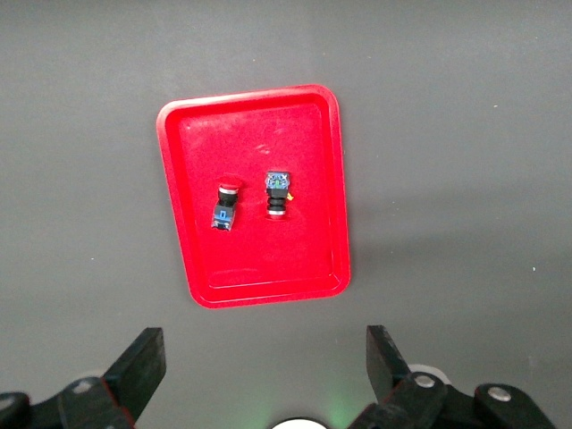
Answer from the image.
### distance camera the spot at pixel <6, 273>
That's 58.6 centimetres.

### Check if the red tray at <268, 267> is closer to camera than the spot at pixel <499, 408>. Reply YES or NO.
NO

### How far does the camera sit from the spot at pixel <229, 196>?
52.5 centimetres or so.

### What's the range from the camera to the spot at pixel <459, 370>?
Depth: 64.8 centimetres.

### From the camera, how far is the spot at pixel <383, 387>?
Approximately 12.3 centimetres.

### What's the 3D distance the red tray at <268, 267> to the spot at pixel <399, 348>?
Estimated: 28.7 centimetres.

